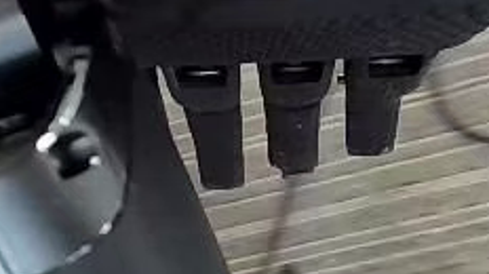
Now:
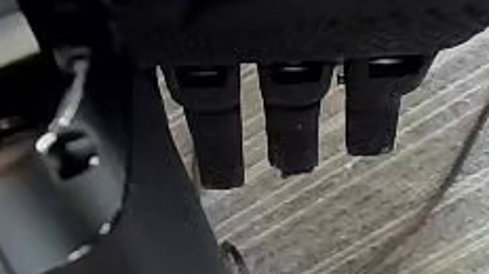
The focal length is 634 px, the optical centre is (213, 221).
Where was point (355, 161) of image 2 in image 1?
[446, 229]
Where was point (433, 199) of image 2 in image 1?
out of view
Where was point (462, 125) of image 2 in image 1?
out of view
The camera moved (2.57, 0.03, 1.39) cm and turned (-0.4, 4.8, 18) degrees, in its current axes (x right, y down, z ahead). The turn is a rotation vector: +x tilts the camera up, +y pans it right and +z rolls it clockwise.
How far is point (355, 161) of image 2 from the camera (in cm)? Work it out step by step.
In image 1: (446, 229)
Lens distortion: small
With the camera's turn undone = (446, 229) rotated by (0.4, -4.8, -18) degrees = (379, 162)
Parallax in x = 379 - 355 = 24 px
Pixels from centre = 379 - 213 = 166 px
Depth = (focal length * move right - pixels from centre * move ahead) / parallax = (634 * 2.57 - 166 * 1.39) / 24 = (1629.38 - 230.74) / 24 = 1398.64 / 24 = 58.3 cm
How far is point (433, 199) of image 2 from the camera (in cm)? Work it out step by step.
In image 1: out of view, so can't triangulate
Estimated depth ≈ 57.5 cm
